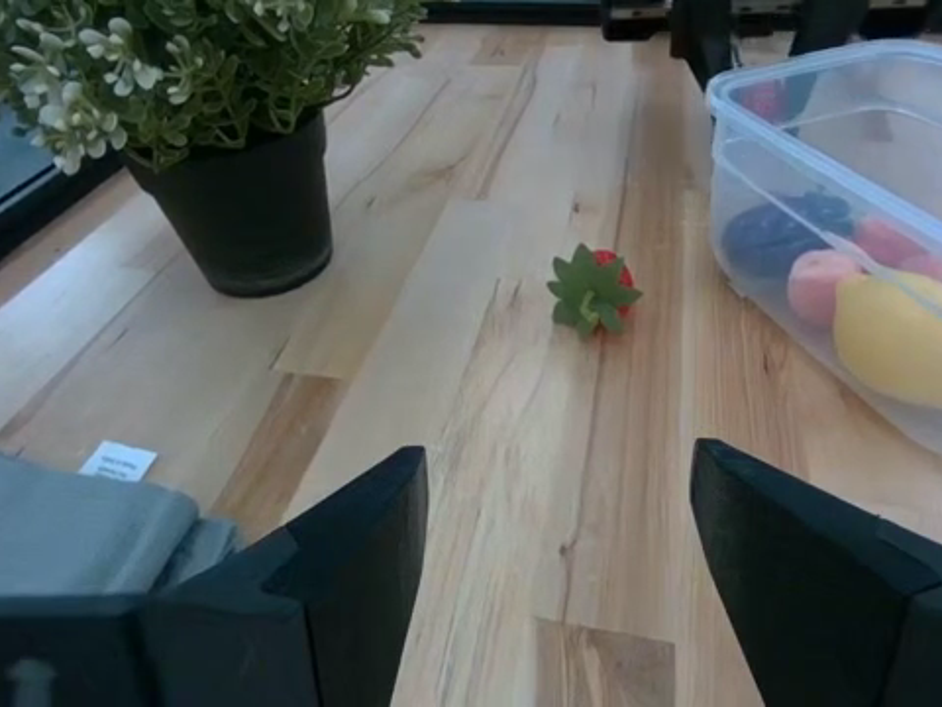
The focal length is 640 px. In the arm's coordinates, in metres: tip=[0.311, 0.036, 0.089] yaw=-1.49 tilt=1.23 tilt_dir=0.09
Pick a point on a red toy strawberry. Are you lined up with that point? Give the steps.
Red toy strawberry: at (593, 285)
Where the gripper would land if lowered vertically: (543, 704)
Offset right in the picture ≈ 0.028 m
Offset up in the picture ≈ 0.150 m
Picture right, in the arm's axes = (cos(yaw), sin(yaw)) = (cos(-1.49), sin(-1.49)) = (0.081, -0.997)
Picture up, in the arm's axes = (-sin(yaw), cos(yaw)) = (0.997, 0.081)
Move = offset right · picture right + offset up · picture up = 0.028 · (0.081, -0.997) + 0.150 · (0.997, 0.081) = (0.152, -0.016) m
New position = tip + move = (0.311, 0.036) + (0.152, -0.016) = (0.463, 0.020) m
Length of the move = √(0.152² + (-0.016)²) = 0.153 m
Lined up (within 0.02 m)? 0.153 ≥ 0.02, so no
